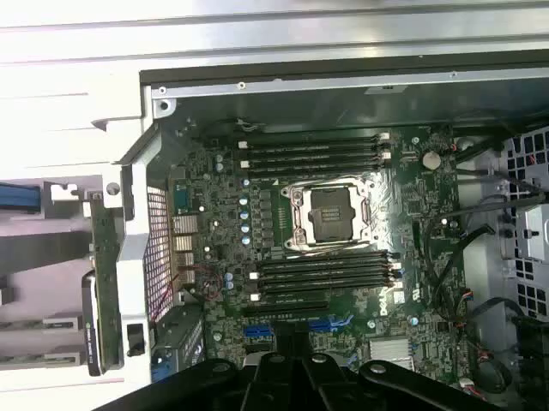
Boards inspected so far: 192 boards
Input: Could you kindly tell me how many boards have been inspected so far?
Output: 192 boards
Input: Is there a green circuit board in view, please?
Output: Yes, there is.
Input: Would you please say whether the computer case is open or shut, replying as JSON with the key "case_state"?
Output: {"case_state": "open"}
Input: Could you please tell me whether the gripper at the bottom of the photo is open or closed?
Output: Closed
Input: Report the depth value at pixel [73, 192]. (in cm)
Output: about 25.3 centimeters
